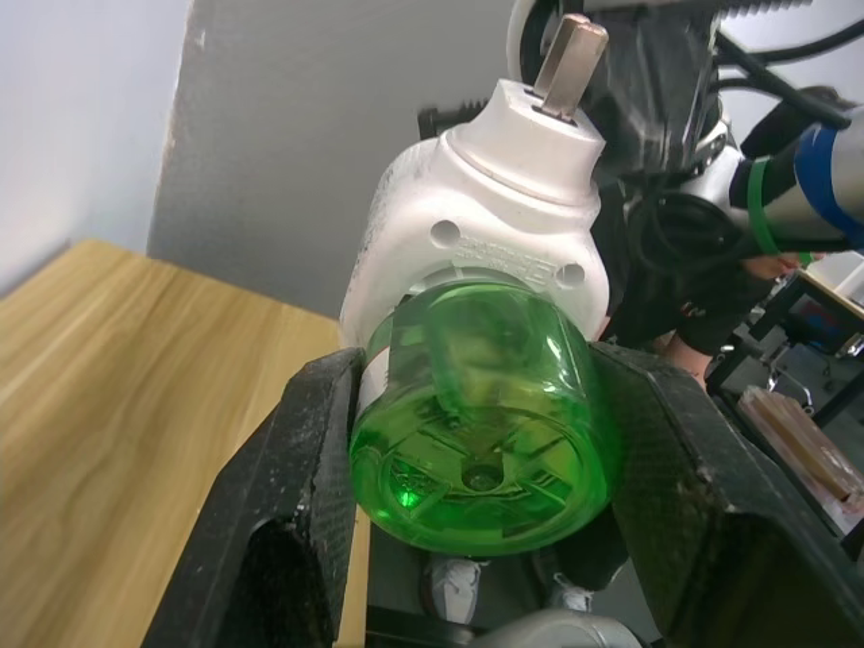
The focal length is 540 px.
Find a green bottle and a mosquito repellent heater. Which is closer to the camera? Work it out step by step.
Green bottle: pixel (481, 432), depth ≈ 7.6 cm
Mosquito repellent heater: pixel (471, 230), depth ≈ 9.8 cm
Comparison: 7.6 < 9.8
Closer: green bottle
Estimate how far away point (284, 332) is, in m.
0.51
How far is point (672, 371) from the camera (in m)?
0.08
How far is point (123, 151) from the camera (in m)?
0.56
